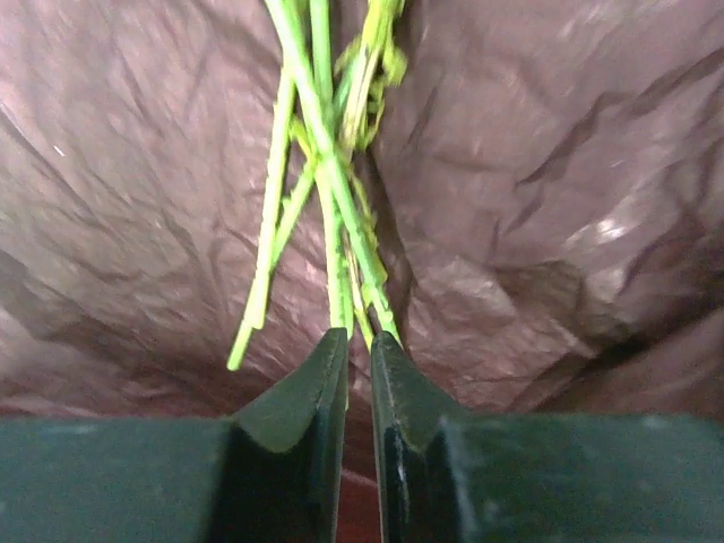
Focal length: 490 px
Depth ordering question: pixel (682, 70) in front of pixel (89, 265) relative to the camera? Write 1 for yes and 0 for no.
1
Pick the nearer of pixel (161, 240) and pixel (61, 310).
Closer: pixel (161, 240)
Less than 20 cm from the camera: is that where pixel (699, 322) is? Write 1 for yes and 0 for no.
1
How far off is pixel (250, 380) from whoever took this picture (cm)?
It's roughly 23.8 cm from the lens.
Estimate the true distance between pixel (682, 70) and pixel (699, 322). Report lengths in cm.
That's roughly 6.2 cm.
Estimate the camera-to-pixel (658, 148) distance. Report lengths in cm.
12.0 cm or so.
